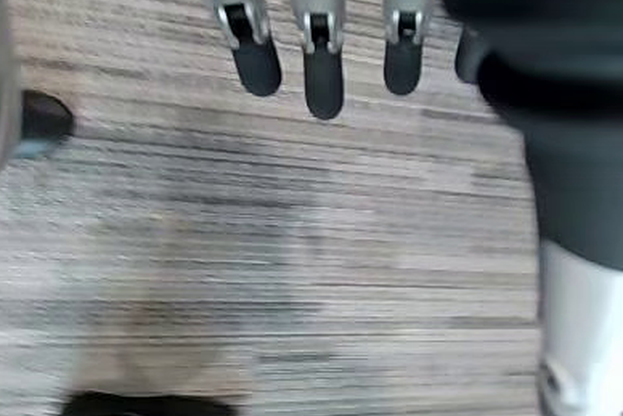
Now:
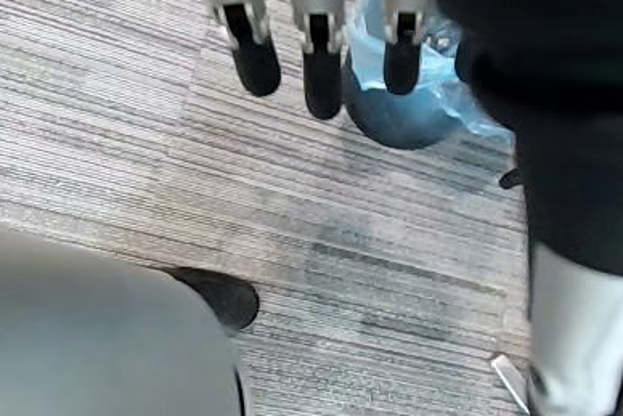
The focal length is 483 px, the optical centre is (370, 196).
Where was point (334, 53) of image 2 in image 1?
on the gripper
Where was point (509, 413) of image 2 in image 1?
hidden
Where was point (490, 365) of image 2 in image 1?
hidden
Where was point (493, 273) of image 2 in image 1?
hidden
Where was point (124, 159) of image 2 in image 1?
hidden
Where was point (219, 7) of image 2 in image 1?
on the gripper
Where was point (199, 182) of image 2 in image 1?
hidden
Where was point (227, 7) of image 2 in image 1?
on the gripper
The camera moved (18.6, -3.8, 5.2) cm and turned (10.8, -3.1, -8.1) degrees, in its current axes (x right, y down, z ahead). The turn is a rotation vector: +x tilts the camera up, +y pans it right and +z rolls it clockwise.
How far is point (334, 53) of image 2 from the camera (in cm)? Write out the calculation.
Match in image 1: it moves with the camera, so can't triangulate
Estimated depth ≈ 15.6 cm
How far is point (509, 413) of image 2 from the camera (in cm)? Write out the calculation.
Match in image 1: hidden, so can't triangulate
Estimated depth ≈ 62.9 cm
